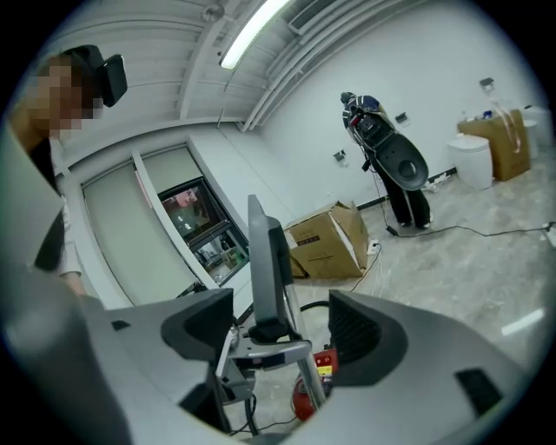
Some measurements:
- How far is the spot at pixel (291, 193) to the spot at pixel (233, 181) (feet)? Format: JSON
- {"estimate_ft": 3.6}
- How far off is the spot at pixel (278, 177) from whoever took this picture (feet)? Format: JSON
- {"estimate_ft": 7.7}
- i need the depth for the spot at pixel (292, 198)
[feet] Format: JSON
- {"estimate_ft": 7.9}
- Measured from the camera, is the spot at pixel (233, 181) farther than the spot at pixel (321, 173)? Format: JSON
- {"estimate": false}
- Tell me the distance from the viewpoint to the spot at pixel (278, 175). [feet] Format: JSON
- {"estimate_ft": 7.8}
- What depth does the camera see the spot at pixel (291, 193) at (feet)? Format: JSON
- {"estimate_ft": 8.0}
